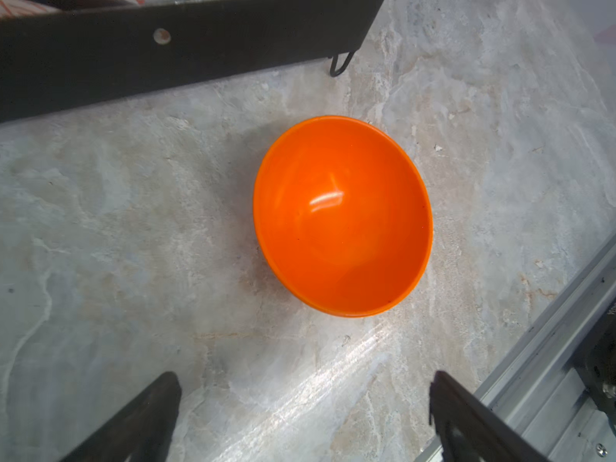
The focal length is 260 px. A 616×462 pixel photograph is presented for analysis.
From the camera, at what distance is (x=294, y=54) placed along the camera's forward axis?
189mm

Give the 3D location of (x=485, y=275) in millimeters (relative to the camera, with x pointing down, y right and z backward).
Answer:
(39, 167, -245)

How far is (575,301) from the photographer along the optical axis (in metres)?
0.272

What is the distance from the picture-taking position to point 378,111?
246 mm

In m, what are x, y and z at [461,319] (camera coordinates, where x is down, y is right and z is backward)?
(0.073, 0.134, -0.227)

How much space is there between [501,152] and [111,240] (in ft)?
1.200

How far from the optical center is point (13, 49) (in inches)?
4.42

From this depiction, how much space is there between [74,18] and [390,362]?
0.260 metres

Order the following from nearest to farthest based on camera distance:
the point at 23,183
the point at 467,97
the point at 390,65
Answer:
the point at 23,183 → the point at 390,65 → the point at 467,97

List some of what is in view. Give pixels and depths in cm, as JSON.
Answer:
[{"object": "plain bright orange bowl", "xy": [343, 216], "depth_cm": 18.8}]

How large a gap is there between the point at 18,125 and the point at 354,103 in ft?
0.793

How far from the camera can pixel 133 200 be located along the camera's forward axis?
170 millimetres

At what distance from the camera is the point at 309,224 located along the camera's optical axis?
18.2cm

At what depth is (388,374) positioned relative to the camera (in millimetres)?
197

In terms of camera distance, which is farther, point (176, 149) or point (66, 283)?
point (176, 149)

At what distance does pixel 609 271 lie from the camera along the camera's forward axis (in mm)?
297

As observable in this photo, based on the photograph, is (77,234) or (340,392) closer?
(77,234)

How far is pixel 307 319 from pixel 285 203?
8.0 centimetres
